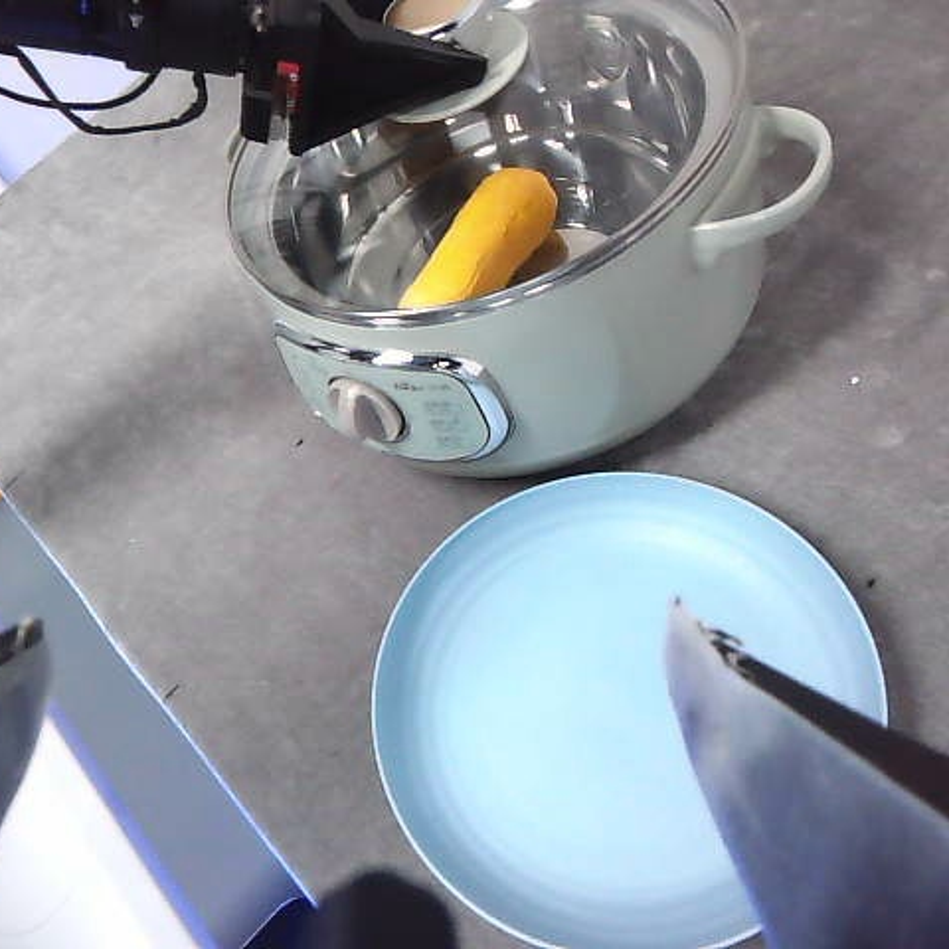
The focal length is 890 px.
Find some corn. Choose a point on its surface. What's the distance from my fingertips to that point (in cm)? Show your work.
Where the fingertips would meet: pixel (365, 643), depth ≈ 13.4 cm
Corn: pixel (483, 236), depth ≈ 44.9 cm
Forward = object depth − fingertip depth = 44.9 − 13.4 = 31.5 cm
Right of the fingertips ≈ 5.9 cm
Down from the fingertips ≈ -14.5 cm
Straight-line distance = √(forward² + right² + down²) = √(31.5² + 5.9² + (-14.5)²) = 35.2 cm
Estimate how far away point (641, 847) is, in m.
0.342
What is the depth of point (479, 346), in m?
0.361
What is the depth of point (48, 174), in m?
0.817
